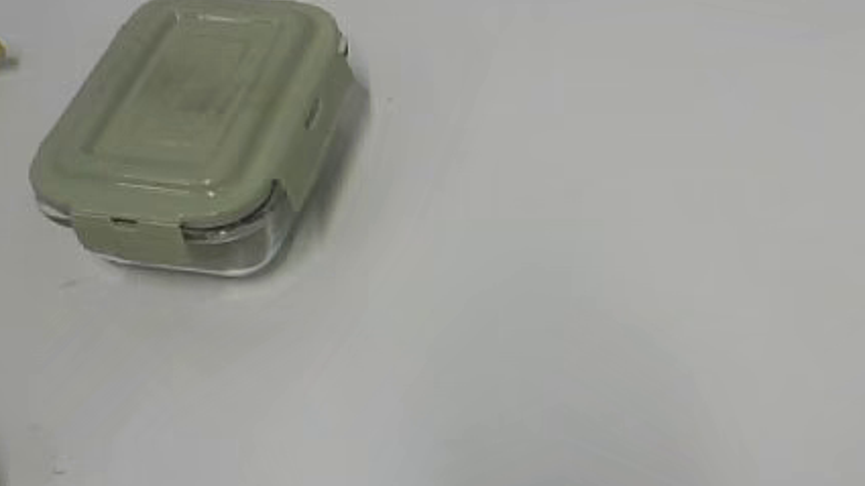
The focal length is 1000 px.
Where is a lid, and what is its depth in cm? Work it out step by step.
Location: (194, 110)
Opposite edges: (73, 98), (312, 123)
Apparent size = sqrt((312 - 73)**2 + (123 - 98)**2) = 240 px
Real size ~ 10.0 cm
Depth = focal length * real size / apparent size = 1000 * 10.0 / 240 = 41.7 cm
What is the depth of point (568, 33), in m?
0.532
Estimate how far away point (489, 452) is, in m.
0.379
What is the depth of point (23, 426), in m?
0.388
